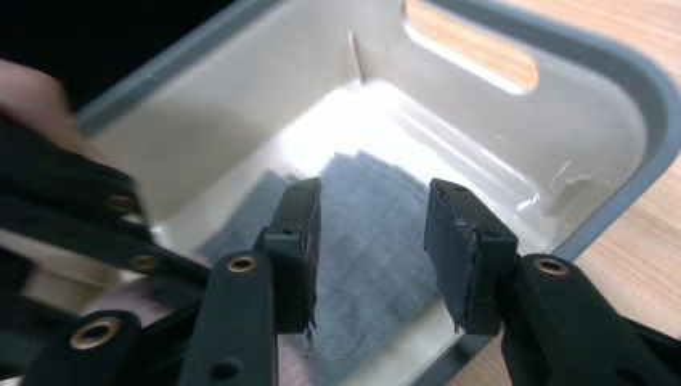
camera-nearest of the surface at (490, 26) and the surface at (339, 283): The surface at (490, 26).
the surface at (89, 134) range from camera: 18.5 cm.
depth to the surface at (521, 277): 6.7 cm.
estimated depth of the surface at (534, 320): 5.9 cm.
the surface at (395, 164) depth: 21.6 cm.
